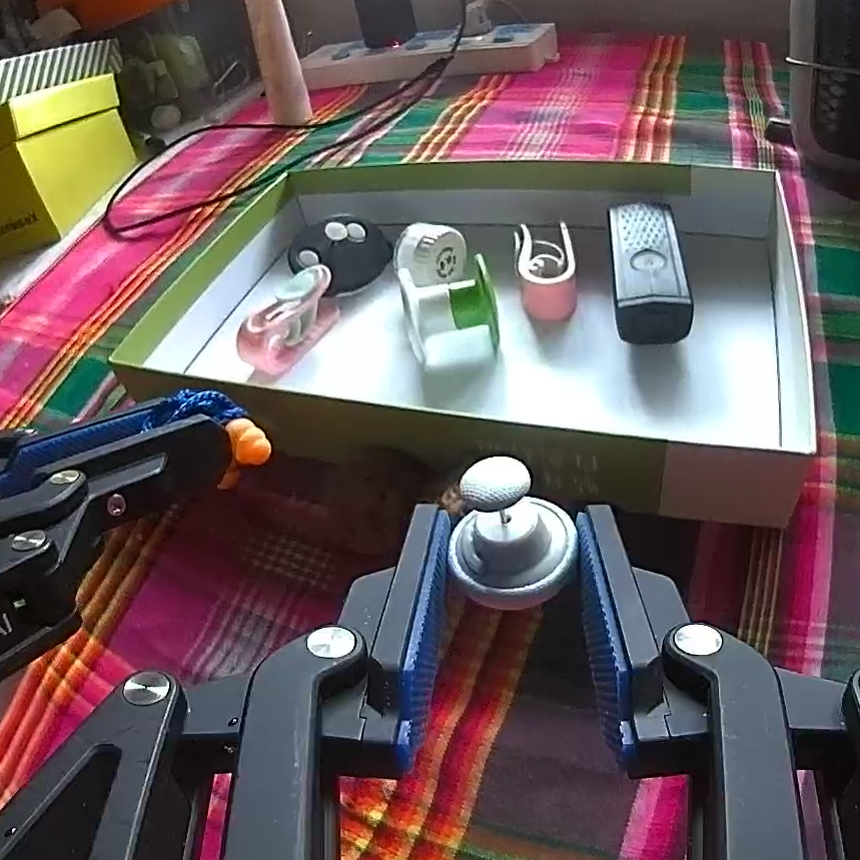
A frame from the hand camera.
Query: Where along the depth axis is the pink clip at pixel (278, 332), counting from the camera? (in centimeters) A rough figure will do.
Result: The pink clip at pixel (278, 332) sits about 23 cm away.
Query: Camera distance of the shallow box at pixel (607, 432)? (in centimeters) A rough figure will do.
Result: I'd say 15 cm.
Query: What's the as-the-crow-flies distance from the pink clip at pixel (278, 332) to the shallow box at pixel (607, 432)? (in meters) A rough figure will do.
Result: It's about 0.14 m.
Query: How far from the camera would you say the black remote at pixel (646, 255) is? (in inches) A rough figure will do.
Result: Approximately 9 in.
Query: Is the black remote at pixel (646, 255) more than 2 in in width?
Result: no
